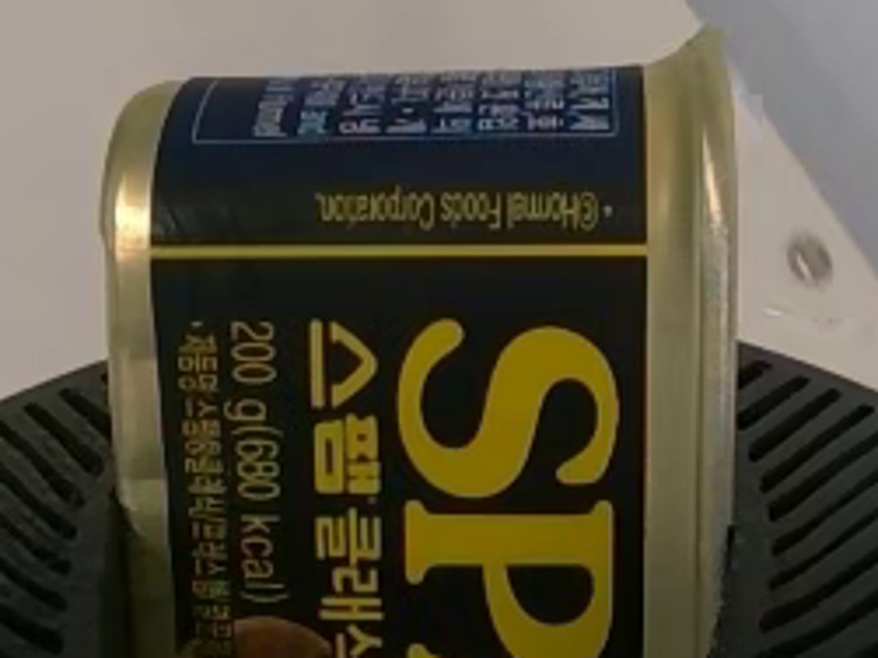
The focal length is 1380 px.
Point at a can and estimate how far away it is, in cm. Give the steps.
Position in the image: (425, 302)
Edges: (131, 556), (722, 556)
Apparent size = 722 - 131 = 591 px
True size: about 4.2 cm
Depth = focal length * true size / apparent size = 1380 * 4.2 / 591 = 9.8 cm
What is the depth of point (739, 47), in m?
0.451
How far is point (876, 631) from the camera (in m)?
0.086
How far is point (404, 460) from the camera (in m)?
0.096
